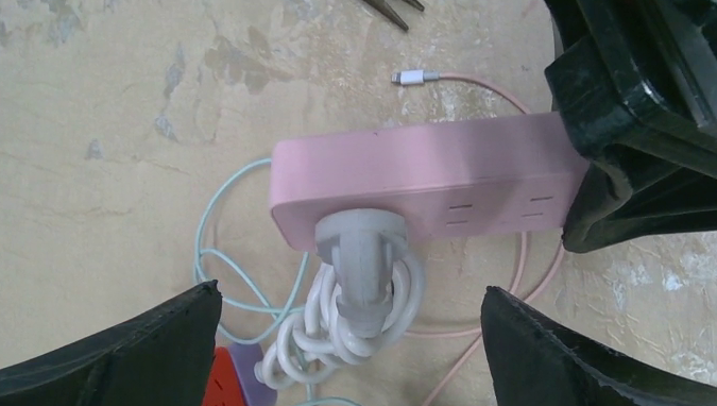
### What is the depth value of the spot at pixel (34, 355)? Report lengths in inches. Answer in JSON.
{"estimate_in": 14.9}

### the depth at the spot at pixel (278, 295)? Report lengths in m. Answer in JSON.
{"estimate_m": 0.310}

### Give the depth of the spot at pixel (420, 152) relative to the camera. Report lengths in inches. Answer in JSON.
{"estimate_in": 5.9}

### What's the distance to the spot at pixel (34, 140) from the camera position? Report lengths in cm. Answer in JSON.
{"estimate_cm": 39.3}

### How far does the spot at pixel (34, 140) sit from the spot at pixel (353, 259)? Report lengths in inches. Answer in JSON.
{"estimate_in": 14.7}

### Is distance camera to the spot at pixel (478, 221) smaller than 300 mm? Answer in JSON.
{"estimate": true}

